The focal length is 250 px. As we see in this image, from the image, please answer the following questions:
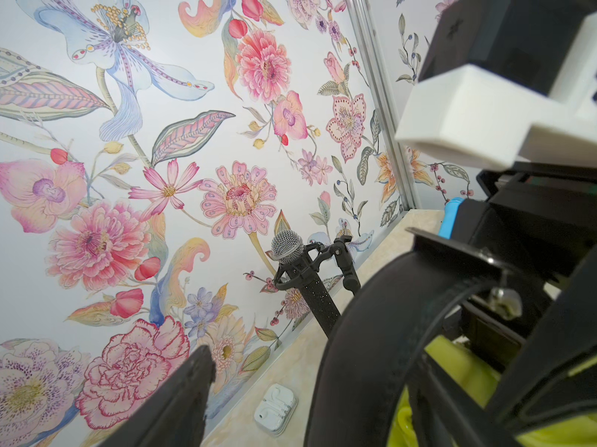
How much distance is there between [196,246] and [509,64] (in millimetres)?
453

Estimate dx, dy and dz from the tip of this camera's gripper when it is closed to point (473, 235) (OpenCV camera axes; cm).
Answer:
(8.7, -4.3, 3.1)

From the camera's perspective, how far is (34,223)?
33.2 cm

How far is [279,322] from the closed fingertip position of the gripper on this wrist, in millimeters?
479

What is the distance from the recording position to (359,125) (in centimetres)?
66.8

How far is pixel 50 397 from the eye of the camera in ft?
1.145

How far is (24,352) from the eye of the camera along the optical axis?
0.333 m

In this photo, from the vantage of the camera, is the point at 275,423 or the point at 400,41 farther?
the point at 400,41

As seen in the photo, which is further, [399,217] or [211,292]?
[399,217]

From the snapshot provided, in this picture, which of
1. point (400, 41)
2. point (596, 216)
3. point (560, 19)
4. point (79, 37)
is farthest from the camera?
point (400, 41)

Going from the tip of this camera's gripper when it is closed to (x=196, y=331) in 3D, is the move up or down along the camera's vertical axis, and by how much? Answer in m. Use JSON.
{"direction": "down", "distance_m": 0.126}

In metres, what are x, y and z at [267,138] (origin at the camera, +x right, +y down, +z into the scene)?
(-0.062, -0.164, 0.513)

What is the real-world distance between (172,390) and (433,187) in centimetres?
80.0

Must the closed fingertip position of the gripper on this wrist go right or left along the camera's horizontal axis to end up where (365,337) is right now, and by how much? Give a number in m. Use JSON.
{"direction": "right", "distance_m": 0.017}

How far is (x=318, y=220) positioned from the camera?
1.968 ft

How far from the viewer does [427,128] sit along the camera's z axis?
0.075 m

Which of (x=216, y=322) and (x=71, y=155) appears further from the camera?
(x=216, y=322)

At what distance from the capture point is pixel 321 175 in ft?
1.966

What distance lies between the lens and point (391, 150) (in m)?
0.737

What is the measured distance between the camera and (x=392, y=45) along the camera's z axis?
2.022 ft

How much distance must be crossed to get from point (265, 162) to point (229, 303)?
10.47 inches

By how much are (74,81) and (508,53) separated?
0.475m

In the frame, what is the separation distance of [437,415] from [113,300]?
440mm

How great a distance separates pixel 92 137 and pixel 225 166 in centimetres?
18.5

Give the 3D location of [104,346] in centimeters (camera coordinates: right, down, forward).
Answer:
(-27.7, 16.6, 37.8)

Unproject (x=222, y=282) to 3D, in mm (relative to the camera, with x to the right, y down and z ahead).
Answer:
(-138, 101, 472)

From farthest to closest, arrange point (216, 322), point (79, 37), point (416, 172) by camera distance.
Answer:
point (416, 172), point (216, 322), point (79, 37)
